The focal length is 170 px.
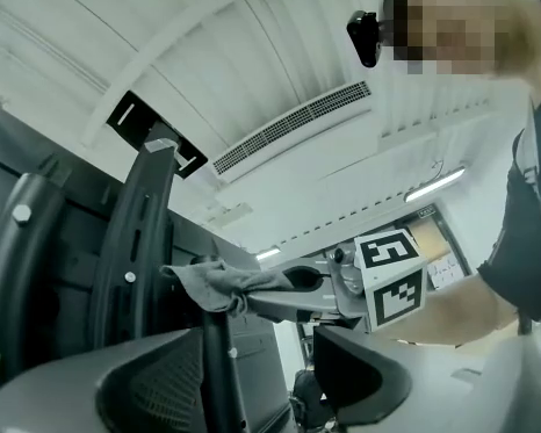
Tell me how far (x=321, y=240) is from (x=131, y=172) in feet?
12.089

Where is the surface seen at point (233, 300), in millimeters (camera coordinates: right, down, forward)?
(-41, 94, 181)

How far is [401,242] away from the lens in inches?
6.48

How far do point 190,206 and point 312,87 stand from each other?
1.653 meters

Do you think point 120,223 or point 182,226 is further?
point 182,226

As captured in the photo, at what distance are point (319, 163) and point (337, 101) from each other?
577 millimetres

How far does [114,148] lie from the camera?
1.221 meters

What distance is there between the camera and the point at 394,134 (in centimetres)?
184.9

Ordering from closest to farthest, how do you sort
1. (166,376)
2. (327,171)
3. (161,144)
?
1. (166,376)
2. (161,144)
3. (327,171)

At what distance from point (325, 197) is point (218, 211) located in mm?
1627

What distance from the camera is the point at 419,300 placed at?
0.136 m

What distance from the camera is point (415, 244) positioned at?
15.1 centimetres

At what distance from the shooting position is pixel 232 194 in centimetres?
173.6

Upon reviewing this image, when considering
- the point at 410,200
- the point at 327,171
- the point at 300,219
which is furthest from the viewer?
the point at 300,219

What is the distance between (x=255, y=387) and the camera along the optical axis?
31.5 centimetres

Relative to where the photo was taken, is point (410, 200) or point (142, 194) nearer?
point (142, 194)

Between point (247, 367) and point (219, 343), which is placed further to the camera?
point (247, 367)

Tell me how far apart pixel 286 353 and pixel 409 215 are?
376.7cm

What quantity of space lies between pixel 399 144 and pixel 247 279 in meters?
2.400

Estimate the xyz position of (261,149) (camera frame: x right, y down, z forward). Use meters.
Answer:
(-0.065, -0.540, 1.387)

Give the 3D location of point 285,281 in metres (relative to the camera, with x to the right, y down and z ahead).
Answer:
(0.017, 0.075, 0.193)

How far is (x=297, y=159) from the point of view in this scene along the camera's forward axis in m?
1.567

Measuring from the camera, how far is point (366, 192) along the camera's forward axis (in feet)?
9.209
